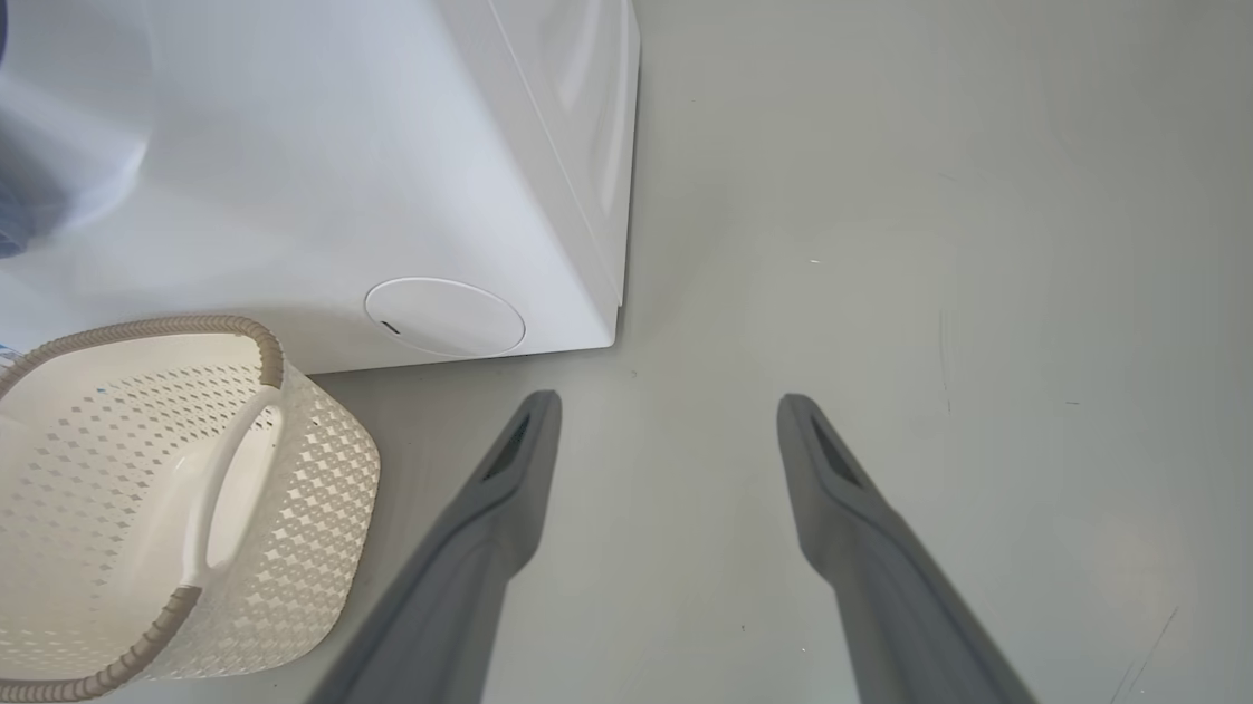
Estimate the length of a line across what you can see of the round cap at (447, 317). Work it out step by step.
Physical size ≈ 11.0 cm
Endpoints: (366, 301), (523, 333)
Apparent size = √((523 - 366)² + (333 - 301)²) = 160 px
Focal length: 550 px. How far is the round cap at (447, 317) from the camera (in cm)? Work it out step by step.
Distance = focal length · physical size / apparent size = 550 · 11.0 / 160 = 37.8 cm
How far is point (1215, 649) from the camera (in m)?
0.261
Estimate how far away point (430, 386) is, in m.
0.457
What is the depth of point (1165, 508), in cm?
29.9
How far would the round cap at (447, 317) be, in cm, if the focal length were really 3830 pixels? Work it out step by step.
Distance = focal length · physical size / apparent size = 3830 · 11.0 / 160 = 263.3 cm
